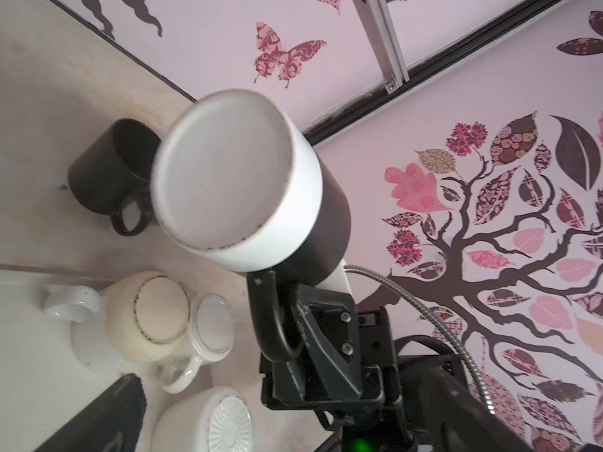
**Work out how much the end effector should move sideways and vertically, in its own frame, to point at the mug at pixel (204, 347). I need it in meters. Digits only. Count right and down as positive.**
-0.088, 0.190

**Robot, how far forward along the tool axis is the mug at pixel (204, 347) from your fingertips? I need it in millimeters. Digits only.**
189

